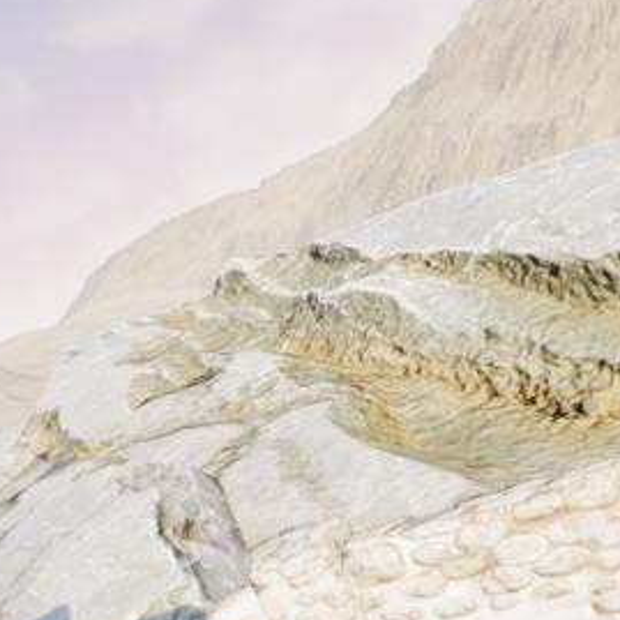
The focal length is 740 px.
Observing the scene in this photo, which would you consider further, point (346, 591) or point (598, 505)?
point (346, 591)

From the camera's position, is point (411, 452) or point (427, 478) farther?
point (411, 452)

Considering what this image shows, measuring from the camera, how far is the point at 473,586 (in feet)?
16.8

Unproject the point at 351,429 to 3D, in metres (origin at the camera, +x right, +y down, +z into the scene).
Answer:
(0.56, 1.54, 9.21)

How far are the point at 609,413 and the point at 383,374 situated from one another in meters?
3.46

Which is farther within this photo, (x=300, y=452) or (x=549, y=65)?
(x=549, y=65)

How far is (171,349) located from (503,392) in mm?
8168

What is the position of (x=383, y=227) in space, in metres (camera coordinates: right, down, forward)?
(1.38, -1.45, 13.27)

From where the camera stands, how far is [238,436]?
10.5 meters

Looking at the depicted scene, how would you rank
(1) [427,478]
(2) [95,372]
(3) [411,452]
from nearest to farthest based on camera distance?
(1) [427,478] → (3) [411,452] → (2) [95,372]

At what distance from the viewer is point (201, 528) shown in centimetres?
769

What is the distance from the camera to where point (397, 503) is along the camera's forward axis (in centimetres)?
736

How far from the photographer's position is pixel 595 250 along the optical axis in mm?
9117

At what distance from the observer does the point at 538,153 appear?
61214 mm

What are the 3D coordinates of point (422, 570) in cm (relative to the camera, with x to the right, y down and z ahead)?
(84, 190, 521)

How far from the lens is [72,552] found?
762cm

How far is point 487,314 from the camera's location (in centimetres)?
987

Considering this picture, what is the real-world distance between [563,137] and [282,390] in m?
55.2

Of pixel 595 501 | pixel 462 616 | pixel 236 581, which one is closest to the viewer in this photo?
pixel 595 501

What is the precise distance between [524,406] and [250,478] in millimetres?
3540

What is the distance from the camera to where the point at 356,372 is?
10.9 metres

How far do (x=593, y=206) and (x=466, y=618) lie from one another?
21.6 ft

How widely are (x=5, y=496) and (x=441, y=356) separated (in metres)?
8.96
